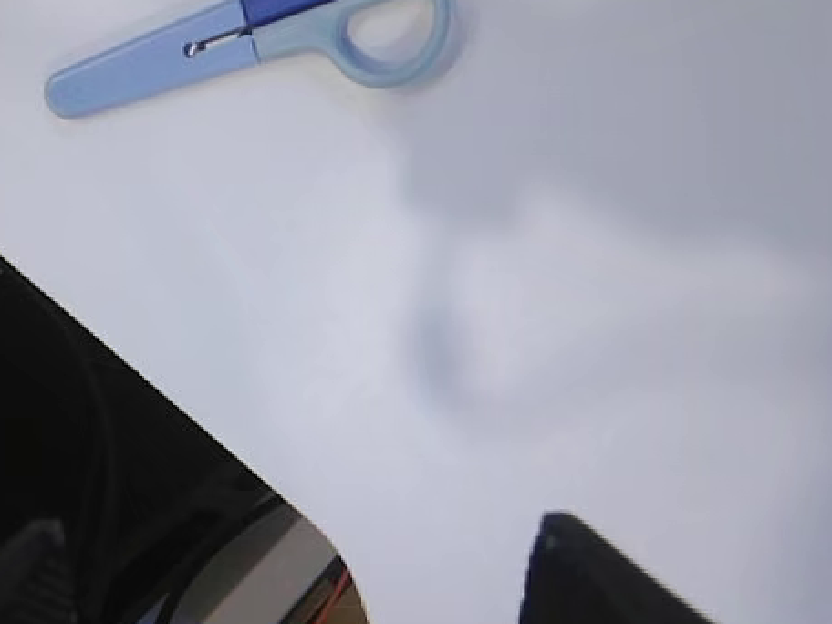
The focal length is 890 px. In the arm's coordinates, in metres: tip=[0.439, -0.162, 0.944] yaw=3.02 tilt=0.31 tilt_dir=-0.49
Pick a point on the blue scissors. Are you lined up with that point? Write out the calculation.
Blue scissors: pixel (263, 33)
Where the gripper would land: (431, 284)
Offset right in the image ≈ -0.050 m
Offset up in the image ≈ 0.068 m
Image right, in the arm's axes = (cos(yaw), sin(yaw)) = (cos(3.02), sin(3.02)) = (-0.993, 0.121)
Image up, in the arm's axes = (-sin(yaw), cos(yaw)) = (-0.121, -0.993)
Move = offset right * image right + offset up * image up = -0.050 * (-0.993, 0.121) + 0.068 * (-0.121, -0.993) = (0.041, -0.074) m
Target = tip + move = (0.439, -0.162) + (0.041, -0.074) = (0.480, -0.236) m
Distance to move = sqrt(0.041^2 + (-0.074)^2) = 0.085 m
Lined up (within 0.02 m)? 0.085 >= 0.02, so no
